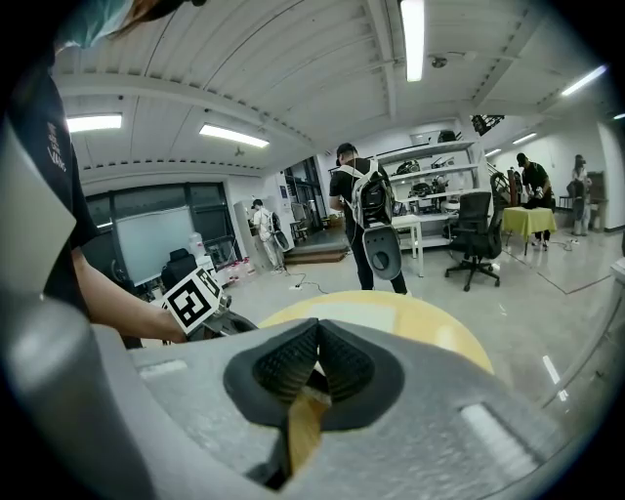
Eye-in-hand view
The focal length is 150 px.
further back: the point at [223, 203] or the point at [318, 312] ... point at [223, 203]
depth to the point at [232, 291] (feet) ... 9
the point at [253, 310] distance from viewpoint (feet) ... 6
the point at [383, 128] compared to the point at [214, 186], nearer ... point at [383, 128]
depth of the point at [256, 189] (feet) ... 13
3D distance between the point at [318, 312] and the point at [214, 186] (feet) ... 14
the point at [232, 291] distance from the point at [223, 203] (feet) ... 8
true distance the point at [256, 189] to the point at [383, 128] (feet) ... 12
